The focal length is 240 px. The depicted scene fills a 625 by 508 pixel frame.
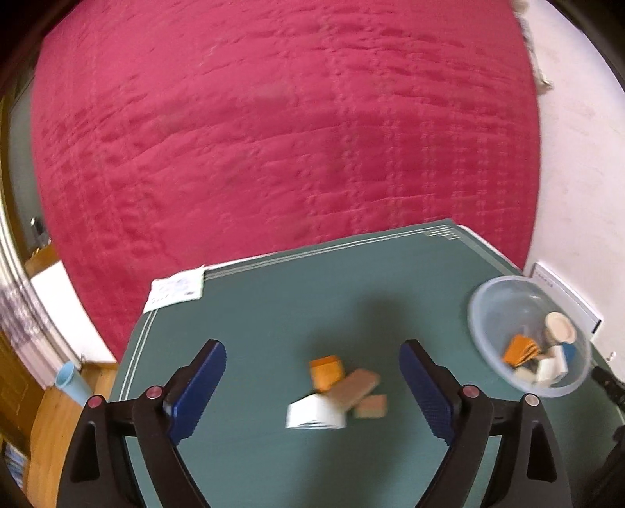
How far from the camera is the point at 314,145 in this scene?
453 millimetres

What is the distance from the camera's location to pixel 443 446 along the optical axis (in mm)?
170

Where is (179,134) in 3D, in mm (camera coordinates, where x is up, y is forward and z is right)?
(298, 390, -286)

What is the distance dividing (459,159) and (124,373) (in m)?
0.869

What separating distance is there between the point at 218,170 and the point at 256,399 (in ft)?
1.436

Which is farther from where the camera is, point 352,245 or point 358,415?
point 352,245

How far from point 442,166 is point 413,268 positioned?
307 mm

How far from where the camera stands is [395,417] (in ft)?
0.696

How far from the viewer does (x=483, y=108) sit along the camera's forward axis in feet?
1.362

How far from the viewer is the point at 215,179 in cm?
45.6

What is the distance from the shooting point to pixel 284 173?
47.5cm

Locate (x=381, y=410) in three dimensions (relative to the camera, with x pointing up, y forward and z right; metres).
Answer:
(-0.145, 0.220, 0.072)

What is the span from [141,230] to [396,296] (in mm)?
582

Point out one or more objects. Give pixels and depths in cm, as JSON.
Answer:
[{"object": "white paper label", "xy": [175, 291], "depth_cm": 45.3}, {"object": "orange block", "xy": [326, 371], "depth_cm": 24.8}, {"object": "green table mat", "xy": [273, 312], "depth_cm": 37.8}, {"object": "white block", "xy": [314, 412], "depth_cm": 20.9}, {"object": "red quilted bed", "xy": [273, 136], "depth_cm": 43.1}, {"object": "tan wooden block", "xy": [355, 387], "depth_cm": 23.1}]

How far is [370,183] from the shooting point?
0.512 meters

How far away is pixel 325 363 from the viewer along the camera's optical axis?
0.259 meters

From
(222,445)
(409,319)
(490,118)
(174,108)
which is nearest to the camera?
(222,445)

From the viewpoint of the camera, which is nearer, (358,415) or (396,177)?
(358,415)
